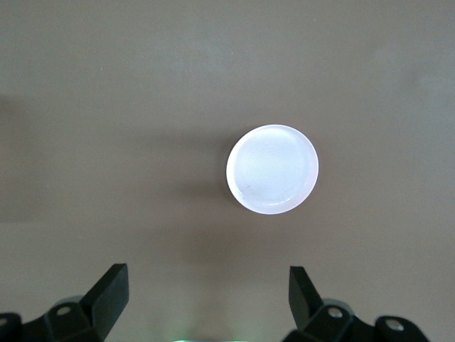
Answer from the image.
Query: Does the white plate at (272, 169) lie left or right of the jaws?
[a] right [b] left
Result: a
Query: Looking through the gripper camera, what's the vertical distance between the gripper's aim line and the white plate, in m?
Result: up 0.019 m
